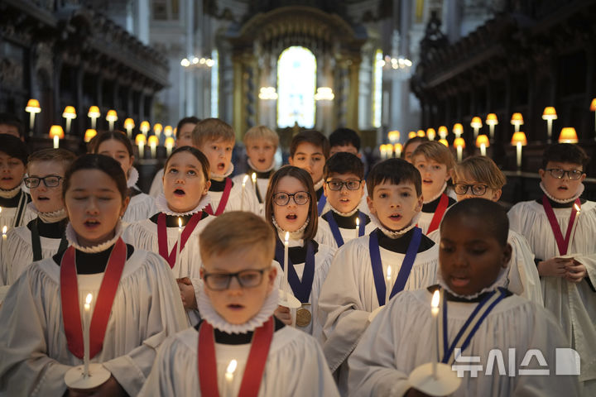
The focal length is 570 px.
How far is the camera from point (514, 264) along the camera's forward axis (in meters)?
3.71

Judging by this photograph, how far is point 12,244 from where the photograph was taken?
3480 millimetres

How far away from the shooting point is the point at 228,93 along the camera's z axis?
30891mm

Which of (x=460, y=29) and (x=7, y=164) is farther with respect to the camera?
(x=460, y=29)

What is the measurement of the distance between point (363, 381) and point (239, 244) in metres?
0.85

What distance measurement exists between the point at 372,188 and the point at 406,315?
1.12 m

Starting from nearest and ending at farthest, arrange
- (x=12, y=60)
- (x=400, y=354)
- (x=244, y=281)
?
(x=244, y=281)
(x=400, y=354)
(x=12, y=60)

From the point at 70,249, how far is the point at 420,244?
1.87m

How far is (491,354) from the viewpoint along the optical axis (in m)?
2.29

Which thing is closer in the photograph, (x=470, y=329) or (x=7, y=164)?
(x=470, y=329)

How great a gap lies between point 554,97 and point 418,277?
964cm

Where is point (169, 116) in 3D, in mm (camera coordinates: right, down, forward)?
(-5644, -3611, 24781)

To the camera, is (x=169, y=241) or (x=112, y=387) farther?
(x=169, y=241)

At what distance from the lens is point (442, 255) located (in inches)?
88.5

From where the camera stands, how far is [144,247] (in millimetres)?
3840

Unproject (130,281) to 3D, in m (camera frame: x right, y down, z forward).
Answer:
(-0.78, 0.39, 2.63)

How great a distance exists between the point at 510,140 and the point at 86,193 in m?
12.9

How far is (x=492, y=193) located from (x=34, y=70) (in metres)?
10.7

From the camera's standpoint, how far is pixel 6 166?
13.8ft

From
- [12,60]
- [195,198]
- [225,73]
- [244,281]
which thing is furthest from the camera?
[225,73]

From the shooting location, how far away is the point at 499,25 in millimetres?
12336

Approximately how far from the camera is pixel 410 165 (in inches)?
133

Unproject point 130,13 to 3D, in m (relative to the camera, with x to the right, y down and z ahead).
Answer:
(-6.25, -6.90, 21.08)
